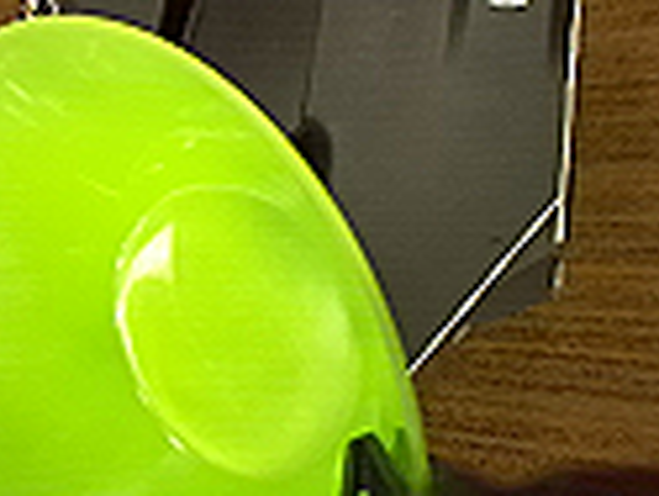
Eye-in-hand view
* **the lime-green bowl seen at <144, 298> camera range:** 17.2 cm
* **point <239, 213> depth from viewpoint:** 15.8 cm
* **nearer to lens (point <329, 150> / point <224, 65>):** point <329, 150>
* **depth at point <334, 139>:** 43.9 cm
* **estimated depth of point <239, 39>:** 53.3 cm
